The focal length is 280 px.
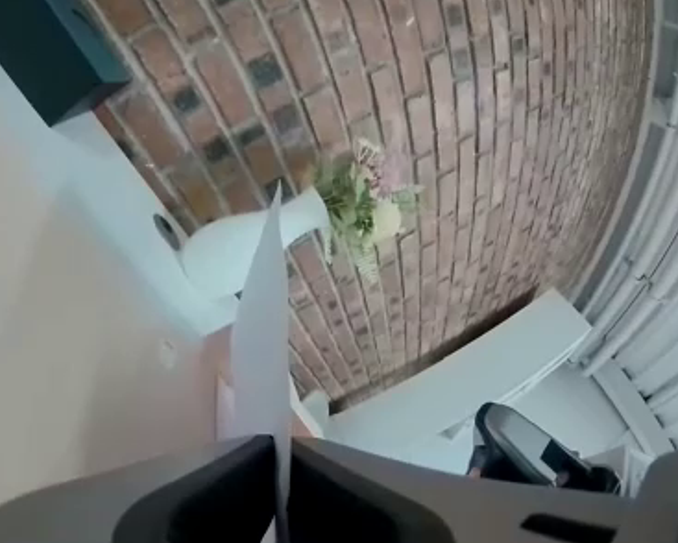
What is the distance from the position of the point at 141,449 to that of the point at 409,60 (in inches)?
24.06

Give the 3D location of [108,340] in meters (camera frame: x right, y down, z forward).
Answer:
(-0.149, 0.044, 0.139)

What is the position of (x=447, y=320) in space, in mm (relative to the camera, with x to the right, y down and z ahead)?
(435, 187, 1109)

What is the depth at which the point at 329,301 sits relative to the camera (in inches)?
28.35

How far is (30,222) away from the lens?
109mm

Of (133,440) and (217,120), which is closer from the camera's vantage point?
(133,440)

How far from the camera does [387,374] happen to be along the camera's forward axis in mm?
1204

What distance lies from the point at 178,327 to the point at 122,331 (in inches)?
3.22

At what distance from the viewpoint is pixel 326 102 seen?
16.52 inches

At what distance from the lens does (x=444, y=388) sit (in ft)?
3.674

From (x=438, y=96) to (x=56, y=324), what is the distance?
63.8cm

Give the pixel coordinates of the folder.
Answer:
(263, 340)

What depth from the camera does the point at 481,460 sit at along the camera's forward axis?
206 mm

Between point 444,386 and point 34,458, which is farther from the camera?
point 444,386

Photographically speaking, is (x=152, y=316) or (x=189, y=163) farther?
(x=189, y=163)

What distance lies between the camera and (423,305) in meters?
0.947

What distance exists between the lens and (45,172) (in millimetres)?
136

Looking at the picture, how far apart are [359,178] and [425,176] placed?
0.336m
